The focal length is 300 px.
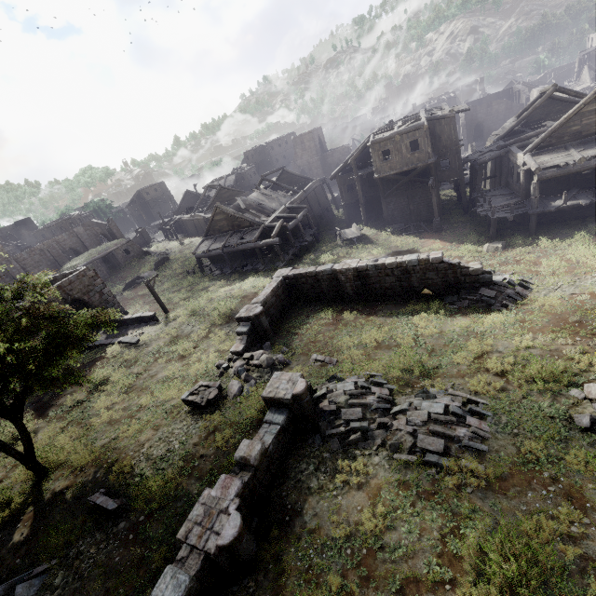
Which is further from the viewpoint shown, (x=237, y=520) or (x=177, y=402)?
(x=177, y=402)

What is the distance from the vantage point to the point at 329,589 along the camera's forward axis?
21.9 ft

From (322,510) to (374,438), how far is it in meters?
2.86

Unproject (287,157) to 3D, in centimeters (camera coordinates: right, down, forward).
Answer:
(-257, -3357, 7138)

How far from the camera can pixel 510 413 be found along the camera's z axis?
914cm

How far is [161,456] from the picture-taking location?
11914 mm

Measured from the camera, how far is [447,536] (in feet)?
22.4

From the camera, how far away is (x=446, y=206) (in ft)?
106

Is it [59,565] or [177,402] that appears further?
[177,402]

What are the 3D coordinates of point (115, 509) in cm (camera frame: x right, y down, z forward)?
(-607, 706, 993)

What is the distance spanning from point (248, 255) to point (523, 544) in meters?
30.2

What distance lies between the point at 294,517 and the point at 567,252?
66.8 ft

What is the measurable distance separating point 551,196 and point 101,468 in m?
30.9

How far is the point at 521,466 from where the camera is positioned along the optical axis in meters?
7.62

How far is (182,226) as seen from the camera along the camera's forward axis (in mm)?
52531

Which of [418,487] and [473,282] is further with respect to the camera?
[473,282]

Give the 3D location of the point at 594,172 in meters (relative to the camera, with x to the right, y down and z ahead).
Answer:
(20.00, -8.45, 20.09)

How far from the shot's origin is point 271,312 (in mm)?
19219

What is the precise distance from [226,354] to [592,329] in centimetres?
1677

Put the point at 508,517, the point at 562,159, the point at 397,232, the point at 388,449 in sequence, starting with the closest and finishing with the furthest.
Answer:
1. the point at 508,517
2. the point at 388,449
3. the point at 562,159
4. the point at 397,232

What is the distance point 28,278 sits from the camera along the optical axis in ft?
40.3

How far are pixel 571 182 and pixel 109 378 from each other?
1302 inches

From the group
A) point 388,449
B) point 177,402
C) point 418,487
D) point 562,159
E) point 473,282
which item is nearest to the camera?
point 418,487
